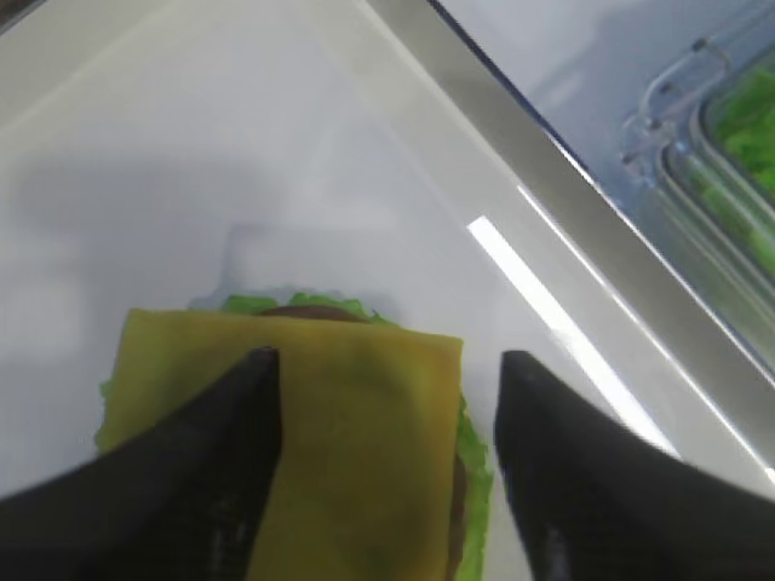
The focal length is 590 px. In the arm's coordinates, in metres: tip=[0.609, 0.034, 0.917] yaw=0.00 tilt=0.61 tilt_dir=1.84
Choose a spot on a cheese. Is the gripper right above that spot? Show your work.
Cheese: pixel (328, 436)
Going straight down, the gripper lands at: (403, 393)
Gap right in the image ≈ -0.017 m
Gap up in the image ≈ -0.010 m
Image right, in the arm's axes = (cos(yaw), sin(yaw)) = (cos(0.00), sin(0.00)) = (1.000, 0.000)
Image up, in the arm's axes = (-sin(yaw), cos(yaw)) = (0.000, 1.000)
Move = gap right × image right + gap up × image up = -0.017 × (1.000, 0.000) + (-0.010) × (0.000, 1.000) = (-0.017, -0.010) m
Target = tip + move = (0.609, 0.034) + (-0.017, -0.010) = (0.592, 0.024) m
Distance to move = √((-0.017)² + (-0.010)²) = 0.01972 m
Lined up (within 0.02 m)? 0.01972 < 0.02, so yes
